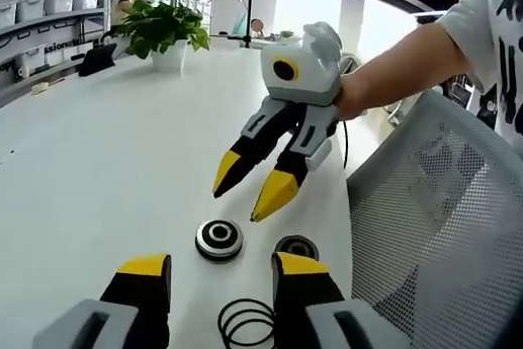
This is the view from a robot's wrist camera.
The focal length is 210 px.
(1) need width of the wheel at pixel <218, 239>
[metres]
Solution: Somewhere near 0.041 m.
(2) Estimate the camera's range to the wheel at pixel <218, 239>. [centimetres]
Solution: I'd say 17.4 cm.
